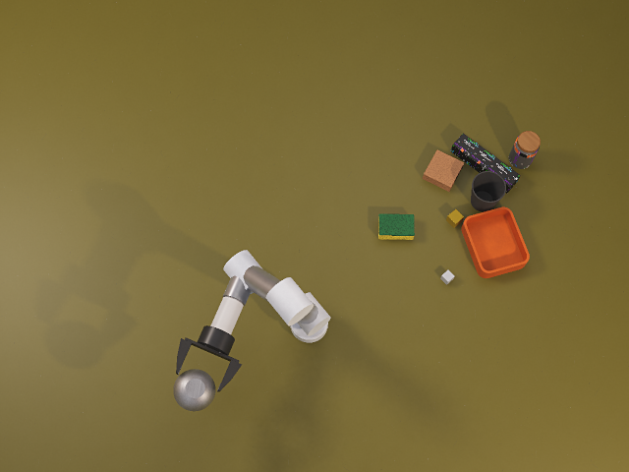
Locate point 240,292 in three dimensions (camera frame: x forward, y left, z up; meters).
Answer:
(1.965, 0.163, -0.124)

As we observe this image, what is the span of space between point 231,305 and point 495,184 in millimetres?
770

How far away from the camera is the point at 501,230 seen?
2283 mm

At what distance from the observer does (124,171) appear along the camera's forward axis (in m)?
2.34

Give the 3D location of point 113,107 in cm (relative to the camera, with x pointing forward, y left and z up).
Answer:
(240.5, 54.0, 34.5)

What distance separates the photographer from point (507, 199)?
2.32 m

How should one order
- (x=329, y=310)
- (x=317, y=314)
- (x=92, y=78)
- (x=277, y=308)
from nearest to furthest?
(x=277, y=308), (x=317, y=314), (x=329, y=310), (x=92, y=78)

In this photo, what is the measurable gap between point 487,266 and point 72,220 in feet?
3.48

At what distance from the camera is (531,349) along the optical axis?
217.4cm

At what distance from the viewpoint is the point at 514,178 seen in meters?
2.29

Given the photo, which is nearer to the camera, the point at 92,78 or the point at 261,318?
the point at 261,318

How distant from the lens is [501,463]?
81.70 inches

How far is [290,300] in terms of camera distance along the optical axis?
1862mm

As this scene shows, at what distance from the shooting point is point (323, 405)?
83.47 inches

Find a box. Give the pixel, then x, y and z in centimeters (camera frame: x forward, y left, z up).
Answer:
(443,170), at (231.2, -33.4, 16.9)

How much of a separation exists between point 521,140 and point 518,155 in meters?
0.05

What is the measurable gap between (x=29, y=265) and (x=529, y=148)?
1286 mm

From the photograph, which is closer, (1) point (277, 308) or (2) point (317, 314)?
(1) point (277, 308)

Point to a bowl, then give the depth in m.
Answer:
[194,389], 1.895 m
